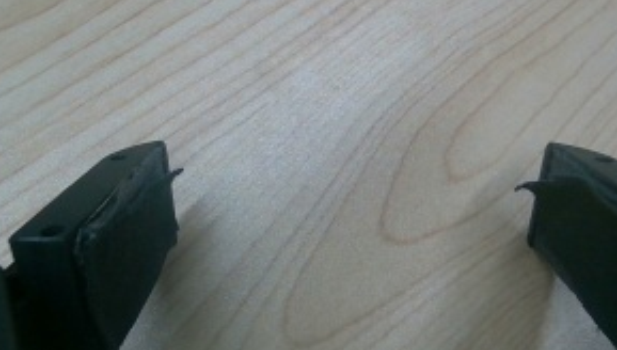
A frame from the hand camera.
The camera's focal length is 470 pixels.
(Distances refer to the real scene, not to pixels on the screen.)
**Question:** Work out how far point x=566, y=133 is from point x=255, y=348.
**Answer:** approximately 10.0cm

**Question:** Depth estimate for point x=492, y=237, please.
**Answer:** approximately 11.7cm

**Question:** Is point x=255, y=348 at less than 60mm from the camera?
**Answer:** no

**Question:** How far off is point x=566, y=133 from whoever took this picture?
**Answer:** approximately 12.5cm

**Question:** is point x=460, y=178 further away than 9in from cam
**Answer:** no

